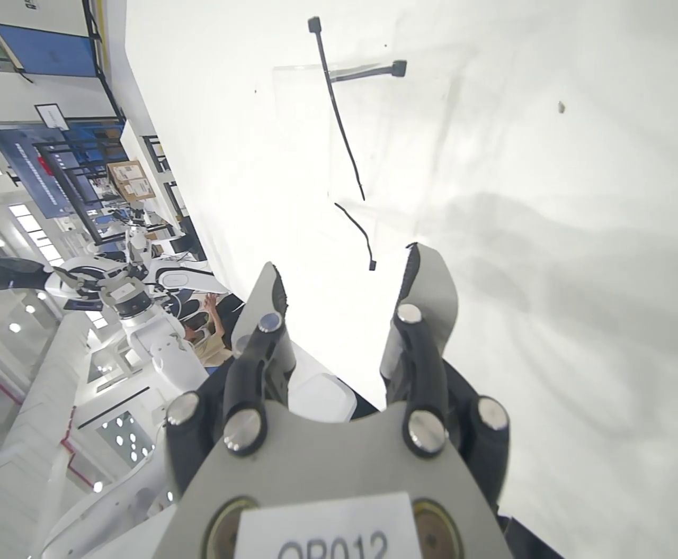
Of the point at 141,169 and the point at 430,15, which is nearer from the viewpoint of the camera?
the point at 430,15

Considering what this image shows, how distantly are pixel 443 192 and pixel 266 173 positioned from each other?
0.693 ft

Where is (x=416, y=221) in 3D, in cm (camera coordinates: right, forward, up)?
(4.9, 16.0, 3.1)

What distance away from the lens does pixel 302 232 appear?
0.895 ft

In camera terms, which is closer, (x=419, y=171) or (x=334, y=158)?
(x=419, y=171)

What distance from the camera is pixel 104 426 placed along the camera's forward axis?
14.268 feet

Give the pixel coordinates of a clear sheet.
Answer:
(419, 154)

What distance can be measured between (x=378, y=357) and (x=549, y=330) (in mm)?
157

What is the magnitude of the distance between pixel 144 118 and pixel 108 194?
1773 millimetres

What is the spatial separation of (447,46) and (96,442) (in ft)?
22.783

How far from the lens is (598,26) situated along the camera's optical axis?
0.080 meters

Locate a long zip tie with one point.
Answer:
[338,114]

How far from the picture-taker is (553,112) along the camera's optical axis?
96 millimetres

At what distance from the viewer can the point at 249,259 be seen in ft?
1.450

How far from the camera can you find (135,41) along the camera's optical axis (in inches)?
16.94

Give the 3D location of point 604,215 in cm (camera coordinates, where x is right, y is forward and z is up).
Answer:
(10.6, 9.7, 2.1)

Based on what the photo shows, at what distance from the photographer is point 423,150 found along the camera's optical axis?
138mm

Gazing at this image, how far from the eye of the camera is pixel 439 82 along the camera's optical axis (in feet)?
0.392

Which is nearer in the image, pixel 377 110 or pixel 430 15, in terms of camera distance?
pixel 430 15

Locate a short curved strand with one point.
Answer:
(357,227)
